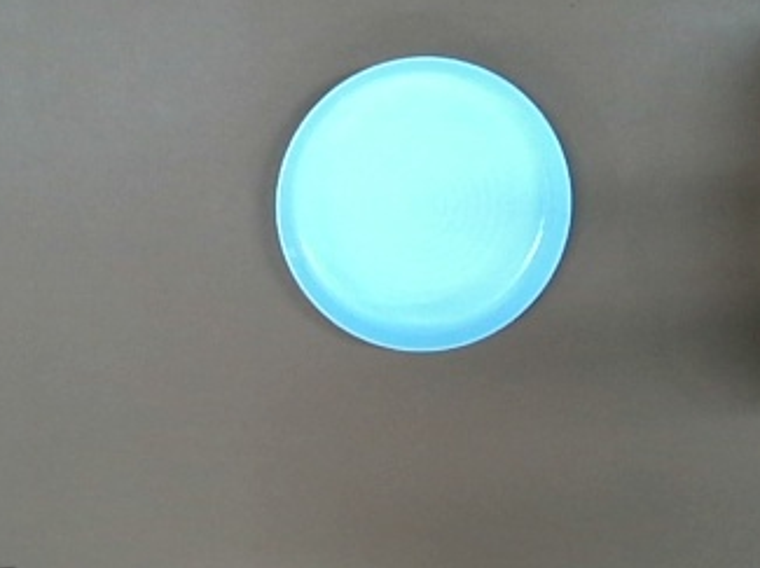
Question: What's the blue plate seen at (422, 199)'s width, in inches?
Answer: Something like 7.3 inches.

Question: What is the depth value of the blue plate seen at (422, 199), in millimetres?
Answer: Close to 582 millimetres.

